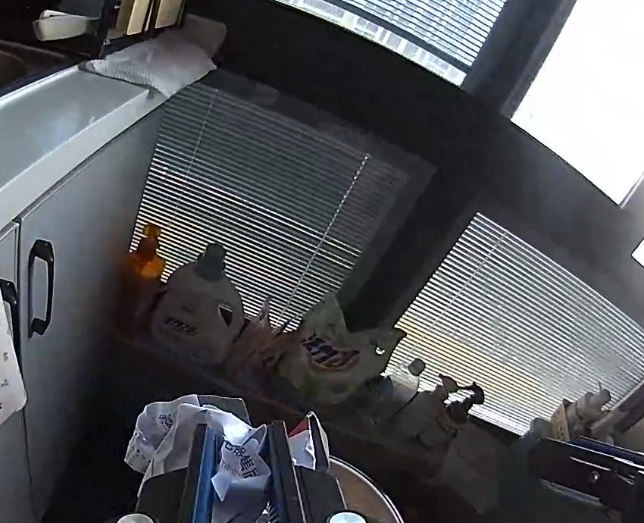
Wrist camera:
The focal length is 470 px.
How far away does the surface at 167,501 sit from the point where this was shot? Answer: 7.7 centimeters
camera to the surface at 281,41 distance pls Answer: 65.6 centimeters
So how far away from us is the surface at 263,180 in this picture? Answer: 80.2 centimeters
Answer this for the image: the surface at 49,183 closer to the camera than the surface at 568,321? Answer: Yep
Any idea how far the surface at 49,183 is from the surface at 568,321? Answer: 96.7 centimeters
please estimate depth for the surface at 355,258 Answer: 87.9 centimeters
